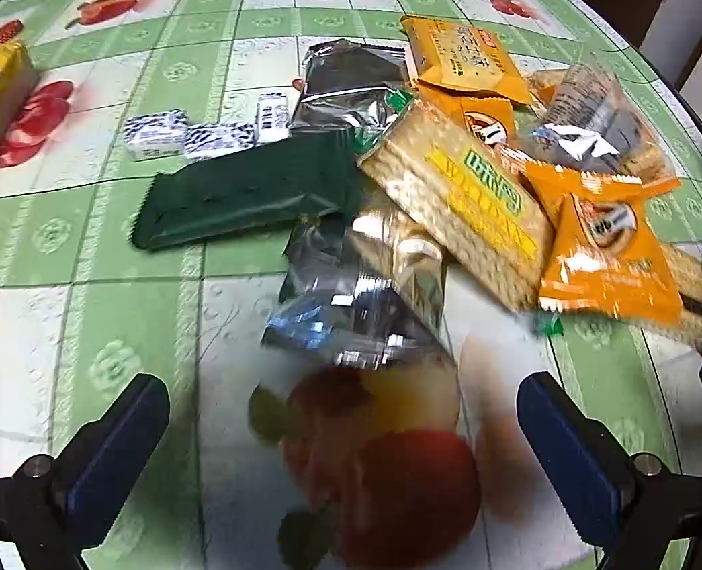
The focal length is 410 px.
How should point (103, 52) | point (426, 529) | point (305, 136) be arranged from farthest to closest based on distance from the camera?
1. point (103, 52)
2. point (305, 136)
3. point (426, 529)

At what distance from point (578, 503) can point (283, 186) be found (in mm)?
138

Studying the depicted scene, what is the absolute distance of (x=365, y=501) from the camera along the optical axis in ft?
0.414

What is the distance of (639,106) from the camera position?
0.283 meters

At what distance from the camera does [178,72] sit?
227mm

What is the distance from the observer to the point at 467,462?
13.5 centimetres

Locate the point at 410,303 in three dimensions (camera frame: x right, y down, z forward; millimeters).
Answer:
(20, 7, 141)

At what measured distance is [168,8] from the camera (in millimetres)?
277

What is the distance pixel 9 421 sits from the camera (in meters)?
0.117

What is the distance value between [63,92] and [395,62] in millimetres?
226

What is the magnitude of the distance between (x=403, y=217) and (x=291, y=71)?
0.147 meters

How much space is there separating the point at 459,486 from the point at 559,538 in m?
0.049

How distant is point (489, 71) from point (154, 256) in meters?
0.224

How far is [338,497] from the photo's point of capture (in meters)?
0.126

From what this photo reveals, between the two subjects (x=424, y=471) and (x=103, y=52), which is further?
(x=103, y=52)

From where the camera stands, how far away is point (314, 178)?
0.491ft

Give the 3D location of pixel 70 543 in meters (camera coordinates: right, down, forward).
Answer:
(-0.048, 0.047, 0.049)

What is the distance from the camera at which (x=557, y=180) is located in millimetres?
166

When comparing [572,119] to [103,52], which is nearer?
[572,119]

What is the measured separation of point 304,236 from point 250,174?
37 mm

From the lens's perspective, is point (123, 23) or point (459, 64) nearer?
point (459, 64)

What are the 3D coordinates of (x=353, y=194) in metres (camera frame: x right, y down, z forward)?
(0.001, -0.033, 0.147)

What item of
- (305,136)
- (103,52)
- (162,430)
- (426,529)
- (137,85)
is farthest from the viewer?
(103,52)
